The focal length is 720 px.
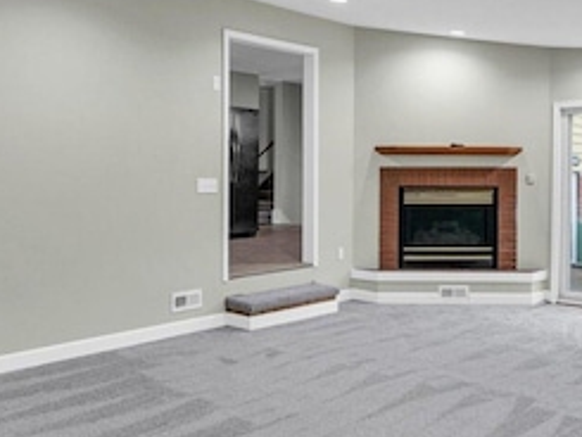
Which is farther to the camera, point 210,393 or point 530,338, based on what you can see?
point 530,338

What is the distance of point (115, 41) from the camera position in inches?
189

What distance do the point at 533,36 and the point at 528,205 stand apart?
5.42 feet

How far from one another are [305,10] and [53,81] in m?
2.34

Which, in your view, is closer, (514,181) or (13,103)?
(13,103)

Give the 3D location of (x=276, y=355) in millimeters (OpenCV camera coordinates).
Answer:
(-95, 890, 4878)

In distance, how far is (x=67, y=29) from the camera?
4.55m

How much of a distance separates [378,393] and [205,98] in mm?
2563

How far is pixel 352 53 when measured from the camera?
263 inches

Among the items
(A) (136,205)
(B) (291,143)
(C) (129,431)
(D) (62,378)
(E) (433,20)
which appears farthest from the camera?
(B) (291,143)

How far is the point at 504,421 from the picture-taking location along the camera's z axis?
368 cm

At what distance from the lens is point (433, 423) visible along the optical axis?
363 centimetres

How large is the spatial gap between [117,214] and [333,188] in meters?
2.32

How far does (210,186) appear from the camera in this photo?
5514mm

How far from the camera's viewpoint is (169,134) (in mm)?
5205

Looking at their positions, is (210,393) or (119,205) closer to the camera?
(210,393)

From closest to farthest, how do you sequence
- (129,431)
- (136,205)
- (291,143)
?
(129,431) → (136,205) → (291,143)

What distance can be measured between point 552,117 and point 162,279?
414cm

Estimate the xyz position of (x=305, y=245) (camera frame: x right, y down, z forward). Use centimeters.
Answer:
(13, 23, 662)

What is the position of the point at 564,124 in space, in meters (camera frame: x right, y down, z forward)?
(2.66, -0.93, 7.01)

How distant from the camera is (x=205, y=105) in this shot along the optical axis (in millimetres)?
5435

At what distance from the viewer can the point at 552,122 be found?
7016mm

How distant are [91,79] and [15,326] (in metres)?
1.62
